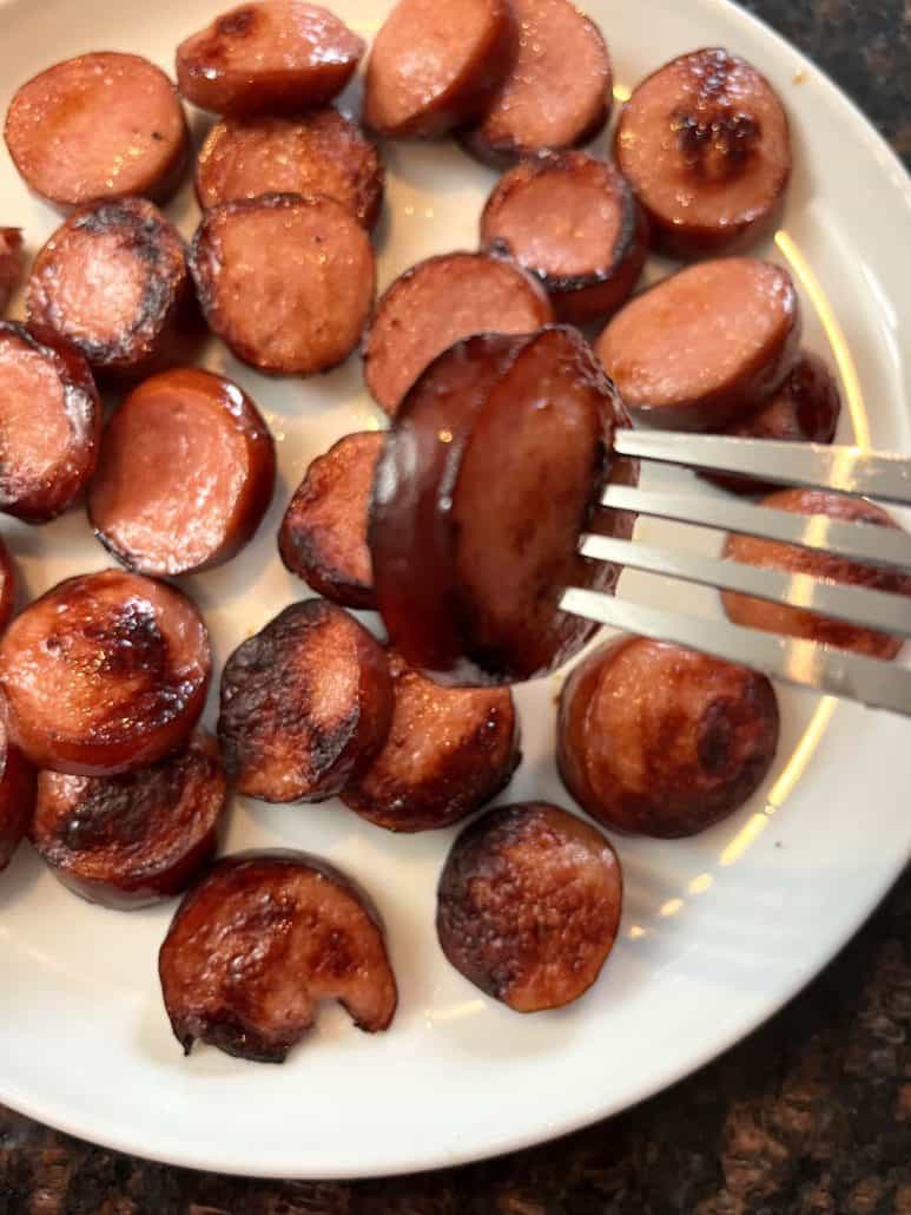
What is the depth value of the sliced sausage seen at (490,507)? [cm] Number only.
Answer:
15.4
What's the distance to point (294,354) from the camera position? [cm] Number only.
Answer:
21.4
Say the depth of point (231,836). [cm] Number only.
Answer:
21.6
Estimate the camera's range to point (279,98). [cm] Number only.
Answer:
21.8
